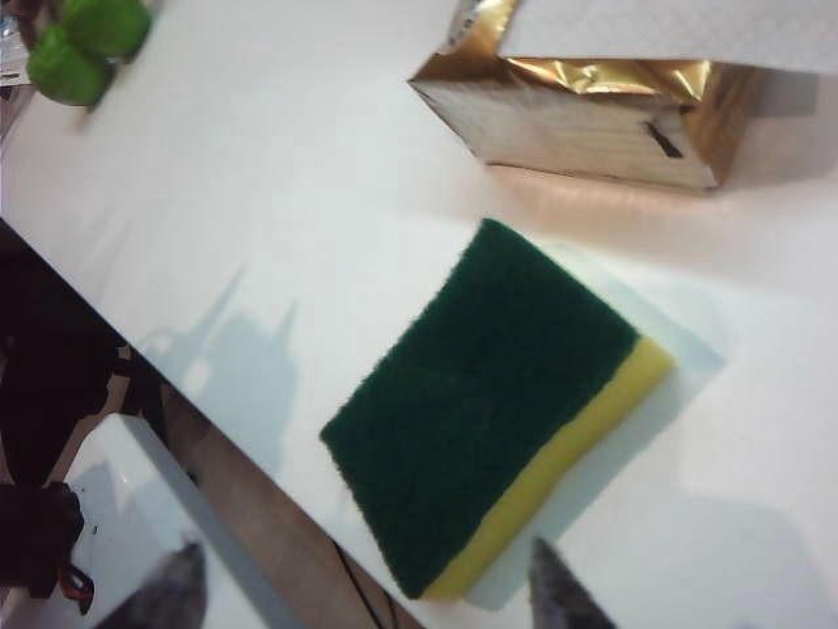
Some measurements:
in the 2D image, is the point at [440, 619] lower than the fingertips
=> yes
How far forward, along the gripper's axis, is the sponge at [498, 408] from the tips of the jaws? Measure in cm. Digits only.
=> 7.3
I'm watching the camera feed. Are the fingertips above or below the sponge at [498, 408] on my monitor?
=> below
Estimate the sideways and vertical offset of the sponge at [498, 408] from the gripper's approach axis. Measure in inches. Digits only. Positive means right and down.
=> 1.1, 1.3
